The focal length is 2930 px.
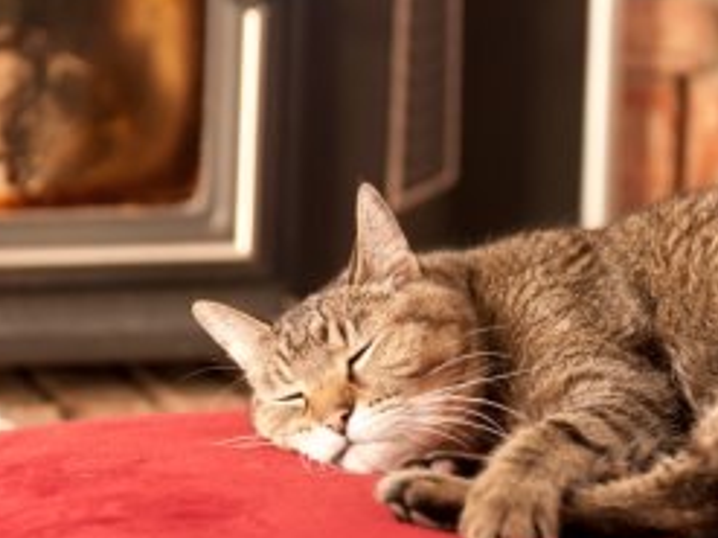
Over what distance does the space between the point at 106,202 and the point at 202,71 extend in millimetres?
143

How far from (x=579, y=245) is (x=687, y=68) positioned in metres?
0.86

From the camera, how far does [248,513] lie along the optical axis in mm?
1641

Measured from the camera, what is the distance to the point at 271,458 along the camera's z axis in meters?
1.81

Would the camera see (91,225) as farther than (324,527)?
Yes

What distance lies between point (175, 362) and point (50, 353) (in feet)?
0.55

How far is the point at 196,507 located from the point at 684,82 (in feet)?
4.20

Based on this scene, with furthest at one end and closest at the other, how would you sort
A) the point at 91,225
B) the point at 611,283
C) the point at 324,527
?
the point at 91,225 → the point at 611,283 → the point at 324,527

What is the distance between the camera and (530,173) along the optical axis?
2.77 meters

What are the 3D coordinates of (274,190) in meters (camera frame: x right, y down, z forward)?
(-0.07, -0.07, 2.58)

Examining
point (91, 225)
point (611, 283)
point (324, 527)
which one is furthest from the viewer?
point (91, 225)

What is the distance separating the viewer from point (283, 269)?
8.50ft

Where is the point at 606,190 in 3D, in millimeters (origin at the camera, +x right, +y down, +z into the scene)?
(233, -74, 2761)

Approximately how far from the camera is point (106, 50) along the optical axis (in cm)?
256

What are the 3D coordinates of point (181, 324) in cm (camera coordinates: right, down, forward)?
(-15, 5, 256)

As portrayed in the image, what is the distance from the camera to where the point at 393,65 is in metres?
2.62

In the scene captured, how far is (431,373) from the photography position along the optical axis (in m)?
1.84

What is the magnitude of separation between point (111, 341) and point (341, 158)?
0.87 ft

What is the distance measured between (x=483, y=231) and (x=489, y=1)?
22cm

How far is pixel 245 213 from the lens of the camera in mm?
2555

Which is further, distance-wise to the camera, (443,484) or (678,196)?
(678,196)

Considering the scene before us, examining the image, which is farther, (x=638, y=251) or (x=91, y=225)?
(x=91, y=225)

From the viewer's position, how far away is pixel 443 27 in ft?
8.78
